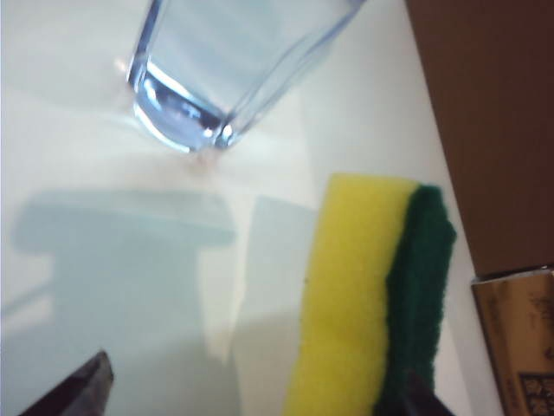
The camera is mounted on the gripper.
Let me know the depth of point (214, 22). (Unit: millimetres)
216

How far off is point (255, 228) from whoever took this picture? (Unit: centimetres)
19.5

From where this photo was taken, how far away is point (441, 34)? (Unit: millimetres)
292

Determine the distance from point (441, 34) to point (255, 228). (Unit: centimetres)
21.3

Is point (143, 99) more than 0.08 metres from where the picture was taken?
yes

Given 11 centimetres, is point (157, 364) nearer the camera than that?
no

